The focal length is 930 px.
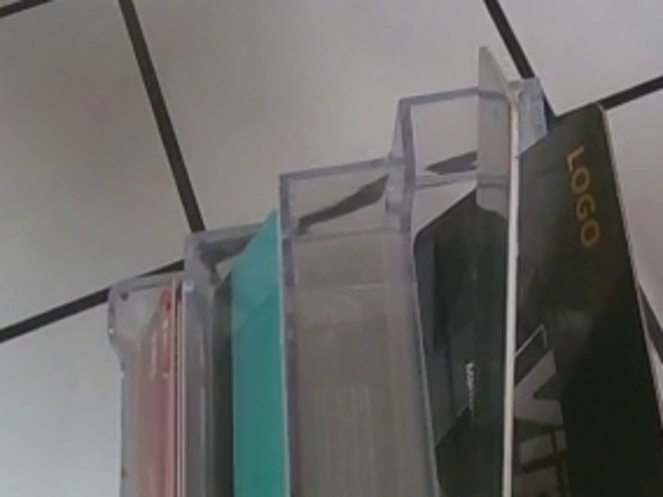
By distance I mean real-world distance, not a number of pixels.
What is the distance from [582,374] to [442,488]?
0.123 feet

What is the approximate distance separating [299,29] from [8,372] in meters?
0.122

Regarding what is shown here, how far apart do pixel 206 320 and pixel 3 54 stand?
137 millimetres

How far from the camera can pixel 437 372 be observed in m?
0.153

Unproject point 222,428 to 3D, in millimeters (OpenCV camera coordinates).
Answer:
(-21, 36, 189)

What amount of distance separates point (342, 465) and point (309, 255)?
0.125 feet

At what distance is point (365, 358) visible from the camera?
163 mm

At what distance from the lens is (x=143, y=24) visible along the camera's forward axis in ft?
0.930

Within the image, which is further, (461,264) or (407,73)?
(407,73)

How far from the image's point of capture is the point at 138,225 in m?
0.260

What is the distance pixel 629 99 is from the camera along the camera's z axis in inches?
9.74

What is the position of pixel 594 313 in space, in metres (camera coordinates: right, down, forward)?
(0.035, 0.009, 0.121)

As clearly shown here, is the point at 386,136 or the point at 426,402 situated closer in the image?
the point at 426,402

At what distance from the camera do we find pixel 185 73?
10.82 inches

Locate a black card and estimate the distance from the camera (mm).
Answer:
(582, 360), 122 mm

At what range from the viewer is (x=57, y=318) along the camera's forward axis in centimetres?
25.4

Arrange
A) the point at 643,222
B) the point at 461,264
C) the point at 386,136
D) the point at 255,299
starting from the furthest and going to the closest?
the point at 386,136
the point at 643,222
the point at 255,299
the point at 461,264

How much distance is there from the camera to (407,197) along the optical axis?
159mm
